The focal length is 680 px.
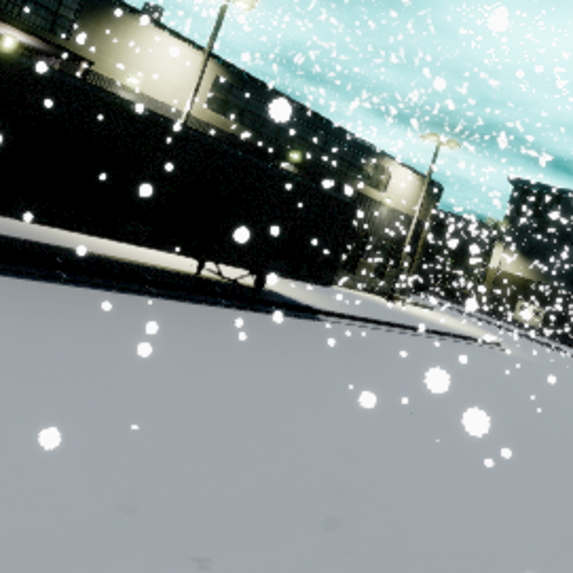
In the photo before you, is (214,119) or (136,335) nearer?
(136,335)

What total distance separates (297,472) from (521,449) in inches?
282

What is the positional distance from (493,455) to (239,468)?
635cm

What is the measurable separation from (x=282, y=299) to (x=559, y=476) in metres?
10.4

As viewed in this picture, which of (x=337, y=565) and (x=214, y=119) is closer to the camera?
(x=337, y=565)

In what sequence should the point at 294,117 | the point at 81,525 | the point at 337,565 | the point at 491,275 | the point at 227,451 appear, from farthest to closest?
the point at 491,275
the point at 294,117
the point at 227,451
the point at 337,565
the point at 81,525

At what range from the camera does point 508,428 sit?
15.6 metres

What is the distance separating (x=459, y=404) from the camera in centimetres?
1625

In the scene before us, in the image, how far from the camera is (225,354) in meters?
12.8

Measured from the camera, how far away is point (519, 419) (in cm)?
1712

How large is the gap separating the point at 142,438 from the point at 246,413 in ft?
7.89

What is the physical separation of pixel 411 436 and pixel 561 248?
2802 inches

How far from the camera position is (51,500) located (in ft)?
18.7

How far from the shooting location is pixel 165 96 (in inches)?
999

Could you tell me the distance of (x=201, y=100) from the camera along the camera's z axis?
88.1 feet

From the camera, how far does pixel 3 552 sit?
482 centimetres

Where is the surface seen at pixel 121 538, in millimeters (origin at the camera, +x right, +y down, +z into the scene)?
(-1256, 1800, 5571)

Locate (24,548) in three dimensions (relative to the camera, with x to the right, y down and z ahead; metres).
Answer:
(-1.77, 1.68, 4.96)

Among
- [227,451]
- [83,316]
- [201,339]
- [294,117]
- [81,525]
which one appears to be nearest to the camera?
[81,525]

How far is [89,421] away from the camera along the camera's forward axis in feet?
24.5

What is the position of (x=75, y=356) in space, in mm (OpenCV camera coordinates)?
(-2872, 851, 9433)

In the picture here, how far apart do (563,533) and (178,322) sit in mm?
7503

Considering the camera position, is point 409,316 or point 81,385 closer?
point 81,385
